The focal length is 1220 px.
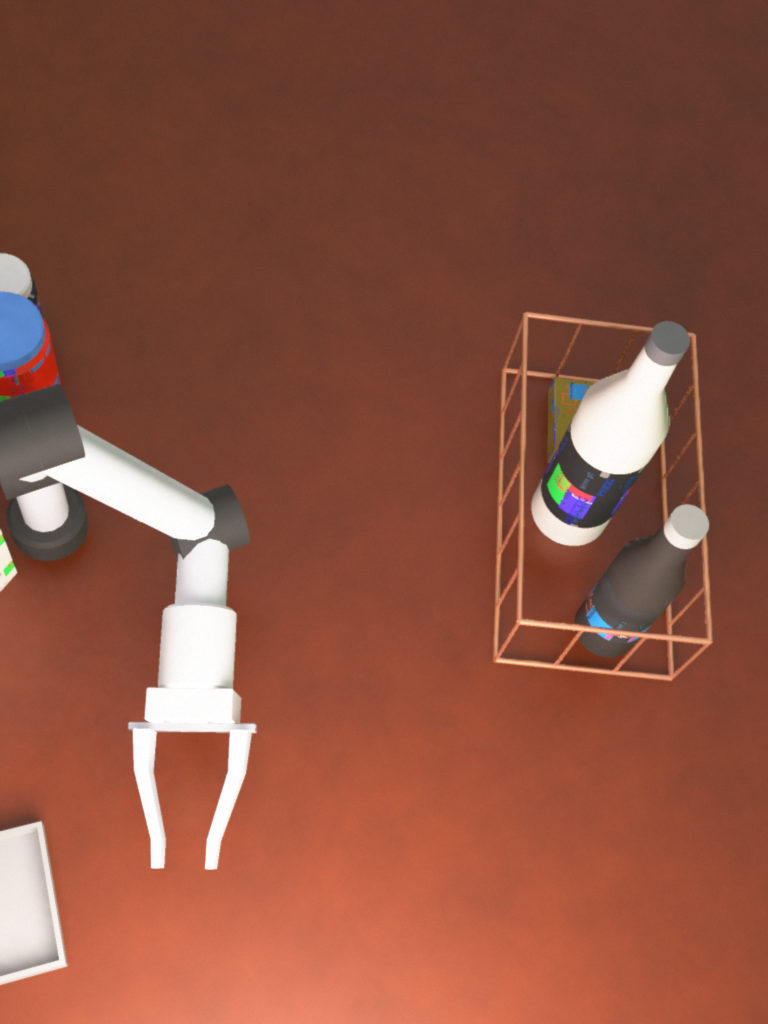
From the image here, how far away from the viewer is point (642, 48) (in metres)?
1.483

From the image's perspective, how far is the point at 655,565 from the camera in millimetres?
980

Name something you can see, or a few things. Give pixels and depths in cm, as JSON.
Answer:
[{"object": "bottle", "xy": [641, 582], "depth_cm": 99.6}]

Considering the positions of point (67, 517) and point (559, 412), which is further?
point (559, 412)

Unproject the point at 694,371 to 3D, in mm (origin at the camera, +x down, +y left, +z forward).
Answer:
(-133, -294, 1154)

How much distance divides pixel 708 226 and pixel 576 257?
0.166m

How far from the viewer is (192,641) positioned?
943 mm

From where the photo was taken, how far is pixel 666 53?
148.4cm

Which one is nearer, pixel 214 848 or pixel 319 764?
pixel 214 848

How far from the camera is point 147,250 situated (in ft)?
4.157

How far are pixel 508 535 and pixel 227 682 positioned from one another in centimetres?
30.8

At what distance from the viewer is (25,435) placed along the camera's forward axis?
78.9 cm

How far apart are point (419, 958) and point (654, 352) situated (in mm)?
521

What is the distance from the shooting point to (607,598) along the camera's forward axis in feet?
3.436

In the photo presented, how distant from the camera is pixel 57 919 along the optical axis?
96.0 centimetres

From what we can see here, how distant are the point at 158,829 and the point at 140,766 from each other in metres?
0.049

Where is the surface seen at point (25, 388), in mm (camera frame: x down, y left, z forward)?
(-107, 311, 1056)

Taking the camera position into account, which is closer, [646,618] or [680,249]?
[646,618]
